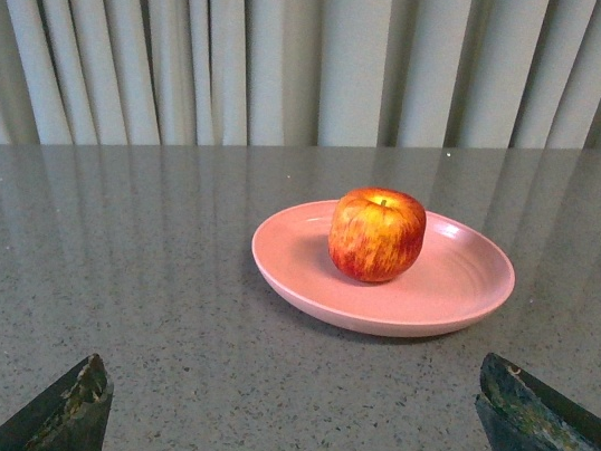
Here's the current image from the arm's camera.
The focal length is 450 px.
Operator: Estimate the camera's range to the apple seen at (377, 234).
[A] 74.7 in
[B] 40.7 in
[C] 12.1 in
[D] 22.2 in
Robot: C
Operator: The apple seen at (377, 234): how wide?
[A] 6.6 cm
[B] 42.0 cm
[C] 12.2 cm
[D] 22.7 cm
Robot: A
